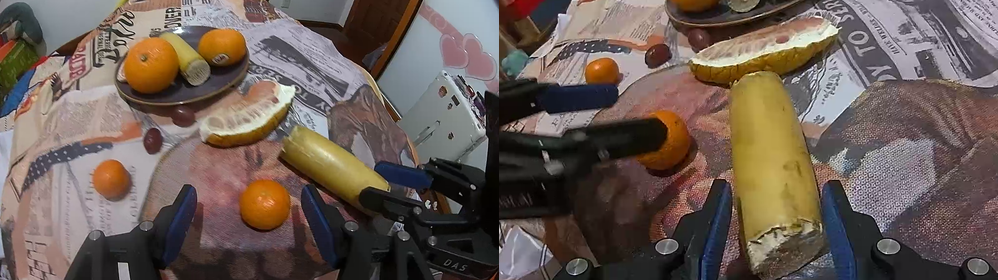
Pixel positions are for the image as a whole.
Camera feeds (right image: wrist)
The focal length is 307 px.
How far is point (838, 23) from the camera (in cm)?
23.7
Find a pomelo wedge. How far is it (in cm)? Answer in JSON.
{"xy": [769, 51], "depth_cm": 20.5}
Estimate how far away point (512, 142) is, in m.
0.086
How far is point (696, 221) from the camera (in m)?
0.090
